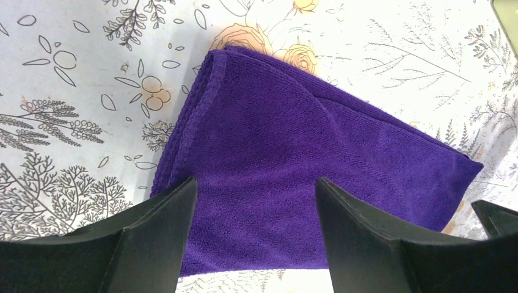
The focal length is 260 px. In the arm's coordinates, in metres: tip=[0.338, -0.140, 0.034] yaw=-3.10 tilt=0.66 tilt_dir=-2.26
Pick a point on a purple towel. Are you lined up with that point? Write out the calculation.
Purple towel: at (274, 131)
Going straight down, the gripper lands at: (237, 164)
Offset right in the picture ≈ 0.028 m
Offset up in the picture ≈ 0.019 m
Picture right, in the arm's axes = (cos(yaw), sin(yaw)) = (cos(-3.10), sin(-3.10)) = (-0.999, -0.042)
Picture up, in the arm's axes = (-sin(yaw), cos(yaw)) = (0.042, -0.999)
Move = offset right * picture right + offset up * picture up = 0.028 * (-0.999, -0.042) + 0.019 * (0.042, -0.999) = (-0.027, -0.020) m
Target = tip + move = (0.338, -0.140) + (-0.027, -0.020) = (0.311, -0.160) m
Length of the move = sqrt((-0.027)^2 + (-0.020)^2) = 0.034 m
Lined up (within 0.02 m)? 0.034 >= 0.02, so no
